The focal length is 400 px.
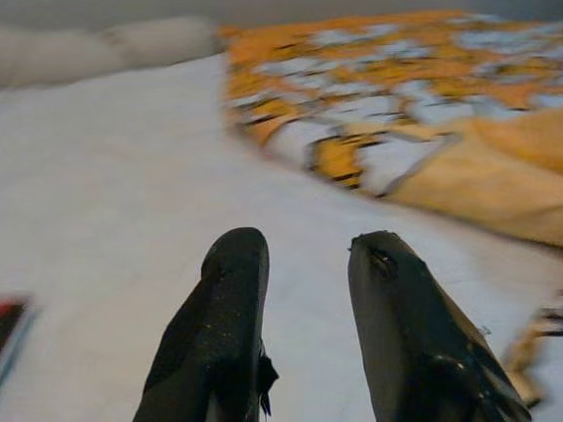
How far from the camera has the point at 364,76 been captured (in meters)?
0.820

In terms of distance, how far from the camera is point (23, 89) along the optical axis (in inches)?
37.18

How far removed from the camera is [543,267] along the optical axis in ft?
1.125

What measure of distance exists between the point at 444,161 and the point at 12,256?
0.461 m

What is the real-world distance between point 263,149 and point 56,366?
37.3 centimetres

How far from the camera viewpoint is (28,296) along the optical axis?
36.1 centimetres

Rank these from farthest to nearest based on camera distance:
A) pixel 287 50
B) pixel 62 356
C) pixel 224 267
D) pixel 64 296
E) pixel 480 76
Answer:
pixel 287 50, pixel 480 76, pixel 64 296, pixel 62 356, pixel 224 267

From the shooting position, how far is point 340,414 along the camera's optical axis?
0.851ft

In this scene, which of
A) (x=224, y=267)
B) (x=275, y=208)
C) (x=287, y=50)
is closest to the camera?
(x=224, y=267)

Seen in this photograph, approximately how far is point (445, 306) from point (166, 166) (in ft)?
1.765

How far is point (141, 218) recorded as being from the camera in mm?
458

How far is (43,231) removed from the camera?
44.9 cm

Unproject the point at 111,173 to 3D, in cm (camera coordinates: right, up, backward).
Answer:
(-24.0, 5.2, -56.1)

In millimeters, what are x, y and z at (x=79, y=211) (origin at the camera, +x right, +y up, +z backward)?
(-246, -2, -480)

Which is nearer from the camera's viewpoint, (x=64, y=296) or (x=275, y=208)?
(x=64, y=296)

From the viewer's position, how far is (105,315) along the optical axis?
1.106 feet

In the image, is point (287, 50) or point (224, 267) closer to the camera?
point (224, 267)

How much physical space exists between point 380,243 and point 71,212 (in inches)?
18.88

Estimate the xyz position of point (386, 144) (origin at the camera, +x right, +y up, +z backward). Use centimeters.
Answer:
(12.9, 8.1, -49.5)

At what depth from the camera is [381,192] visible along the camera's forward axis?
44.6 cm

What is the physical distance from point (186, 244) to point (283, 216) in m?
0.108

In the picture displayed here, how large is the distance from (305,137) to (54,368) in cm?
38.1

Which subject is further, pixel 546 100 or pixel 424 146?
pixel 546 100
